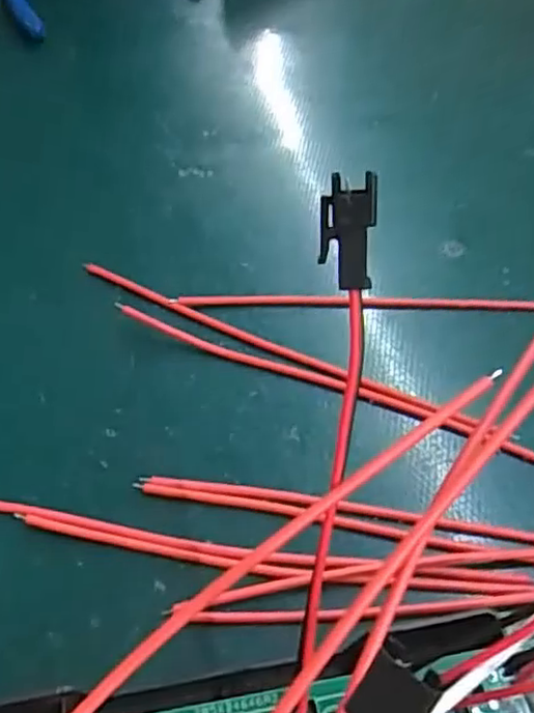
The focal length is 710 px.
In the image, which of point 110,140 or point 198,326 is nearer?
point 198,326

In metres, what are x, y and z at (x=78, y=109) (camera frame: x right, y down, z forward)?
(-0.081, -0.106, 0.296)

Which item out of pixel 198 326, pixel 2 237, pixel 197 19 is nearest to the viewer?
pixel 198 326

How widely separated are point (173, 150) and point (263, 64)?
0.073 meters

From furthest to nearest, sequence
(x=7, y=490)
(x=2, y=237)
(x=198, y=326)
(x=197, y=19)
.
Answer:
1. (x=197, y=19)
2. (x=2, y=237)
3. (x=198, y=326)
4. (x=7, y=490)

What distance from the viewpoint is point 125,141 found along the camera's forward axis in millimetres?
281

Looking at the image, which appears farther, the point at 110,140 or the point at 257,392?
the point at 110,140

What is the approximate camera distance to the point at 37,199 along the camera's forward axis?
0.863 feet

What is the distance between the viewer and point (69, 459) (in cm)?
19.8

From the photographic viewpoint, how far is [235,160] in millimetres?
271

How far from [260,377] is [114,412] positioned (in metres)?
0.044

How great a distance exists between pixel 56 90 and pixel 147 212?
0.093 m

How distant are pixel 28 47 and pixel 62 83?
3.9 cm

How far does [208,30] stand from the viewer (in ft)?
1.091

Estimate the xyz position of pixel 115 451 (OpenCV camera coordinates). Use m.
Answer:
(-0.043, 0.027, 0.200)

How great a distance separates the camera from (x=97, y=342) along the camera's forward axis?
0.740 ft

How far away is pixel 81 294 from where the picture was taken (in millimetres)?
236

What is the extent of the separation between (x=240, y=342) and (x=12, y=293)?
3.17 inches

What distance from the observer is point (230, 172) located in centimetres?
26.8

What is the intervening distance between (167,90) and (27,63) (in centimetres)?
7.3

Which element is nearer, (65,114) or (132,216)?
(132,216)

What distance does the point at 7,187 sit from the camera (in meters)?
0.267

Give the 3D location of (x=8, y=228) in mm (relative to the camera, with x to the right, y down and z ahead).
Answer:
(-94, -47, 253)
